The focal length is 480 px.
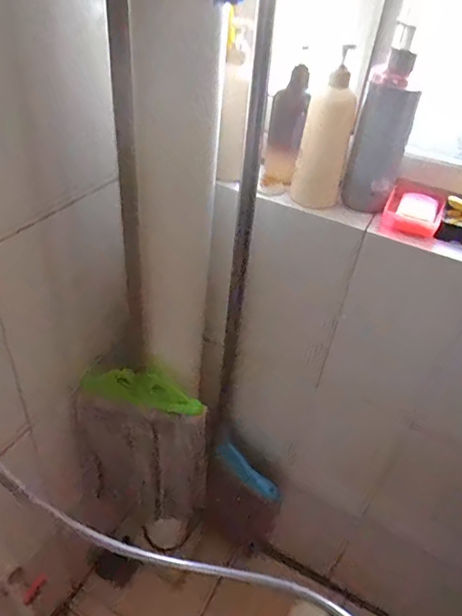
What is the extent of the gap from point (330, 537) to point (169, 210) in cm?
83.4

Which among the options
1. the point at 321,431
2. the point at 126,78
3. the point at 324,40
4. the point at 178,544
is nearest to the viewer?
the point at 126,78

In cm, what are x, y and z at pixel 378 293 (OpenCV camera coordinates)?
(22.6, -2.2, 73.4)

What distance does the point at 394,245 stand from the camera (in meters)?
0.665

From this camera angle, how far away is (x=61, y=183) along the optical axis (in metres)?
0.595

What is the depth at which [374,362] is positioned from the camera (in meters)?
0.805

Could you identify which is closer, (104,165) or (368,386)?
(104,165)

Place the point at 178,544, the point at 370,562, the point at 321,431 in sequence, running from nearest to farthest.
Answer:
the point at 321,431
the point at 370,562
the point at 178,544

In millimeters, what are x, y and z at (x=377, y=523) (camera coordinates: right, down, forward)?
(303, 446, 986)

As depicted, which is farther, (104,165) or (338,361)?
(338,361)

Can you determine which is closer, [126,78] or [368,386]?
[126,78]

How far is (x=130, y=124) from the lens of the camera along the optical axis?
21.24 inches

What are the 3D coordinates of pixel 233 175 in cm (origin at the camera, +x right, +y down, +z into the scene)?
(0.3, -20.1, 72.5)

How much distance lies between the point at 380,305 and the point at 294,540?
2.263ft

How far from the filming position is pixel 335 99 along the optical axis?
1.989 ft

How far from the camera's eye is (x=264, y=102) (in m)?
0.569

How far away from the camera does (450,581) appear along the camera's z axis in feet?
3.114

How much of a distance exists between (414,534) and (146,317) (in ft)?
2.263

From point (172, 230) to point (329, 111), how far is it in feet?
0.857

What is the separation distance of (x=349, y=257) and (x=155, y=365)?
1.142 ft

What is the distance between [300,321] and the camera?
830 mm

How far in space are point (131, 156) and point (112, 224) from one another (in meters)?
0.128

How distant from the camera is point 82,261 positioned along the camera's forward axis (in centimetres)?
68.7
